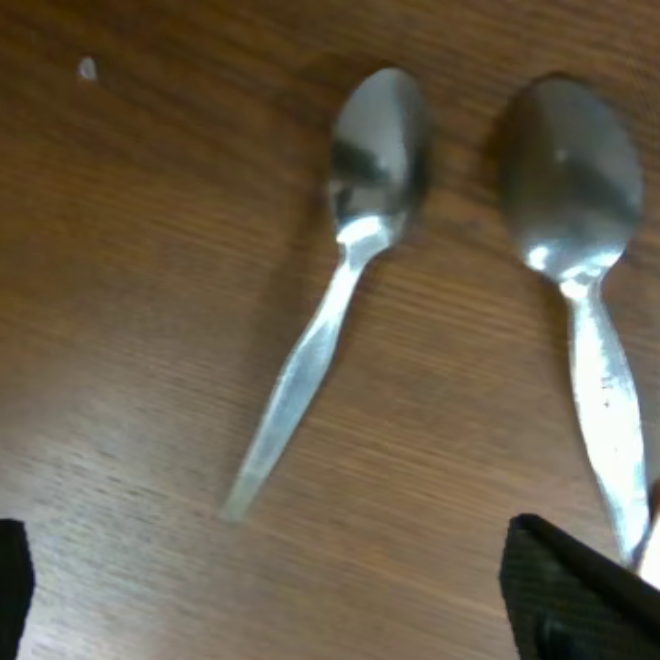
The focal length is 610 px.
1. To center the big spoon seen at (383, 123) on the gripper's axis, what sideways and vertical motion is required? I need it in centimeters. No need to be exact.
3 to the right, 5 up
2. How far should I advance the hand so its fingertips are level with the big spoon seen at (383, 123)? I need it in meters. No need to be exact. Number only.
0.08
